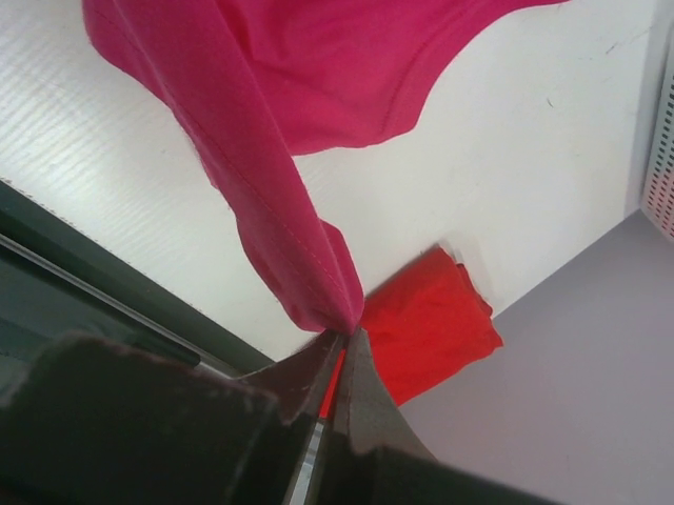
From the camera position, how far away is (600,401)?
0.503 m

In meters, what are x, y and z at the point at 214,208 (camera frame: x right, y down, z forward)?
(-0.084, -0.034, 0.278)

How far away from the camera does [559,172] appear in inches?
21.04

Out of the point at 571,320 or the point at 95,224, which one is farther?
the point at 571,320

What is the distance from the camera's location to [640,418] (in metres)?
0.478

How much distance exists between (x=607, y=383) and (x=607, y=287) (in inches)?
5.01

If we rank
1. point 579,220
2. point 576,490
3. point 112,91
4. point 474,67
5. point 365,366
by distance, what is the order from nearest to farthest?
point 365,366
point 112,91
point 474,67
point 576,490
point 579,220

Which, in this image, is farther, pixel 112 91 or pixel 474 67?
pixel 474 67

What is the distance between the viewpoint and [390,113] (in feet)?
1.053

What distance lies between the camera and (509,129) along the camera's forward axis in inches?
16.85

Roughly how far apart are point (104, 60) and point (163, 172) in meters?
0.064

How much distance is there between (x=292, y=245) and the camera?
134 mm

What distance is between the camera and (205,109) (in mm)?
133

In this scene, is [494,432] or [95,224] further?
[494,432]

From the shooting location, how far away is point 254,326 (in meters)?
0.366

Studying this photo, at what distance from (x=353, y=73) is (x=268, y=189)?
0.199 metres

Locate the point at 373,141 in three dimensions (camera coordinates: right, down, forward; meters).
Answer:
(0.028, -0.094, 0.329)

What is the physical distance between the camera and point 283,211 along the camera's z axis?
0.432 feet

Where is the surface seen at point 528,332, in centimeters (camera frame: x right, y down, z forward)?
(26.6, 10.4, 57.2)

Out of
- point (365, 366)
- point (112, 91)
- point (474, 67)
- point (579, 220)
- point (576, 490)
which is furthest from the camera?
point (579, 220)

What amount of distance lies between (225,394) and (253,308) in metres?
0.322

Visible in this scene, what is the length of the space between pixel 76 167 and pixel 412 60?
0.237 meters

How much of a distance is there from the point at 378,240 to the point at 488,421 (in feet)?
1.085
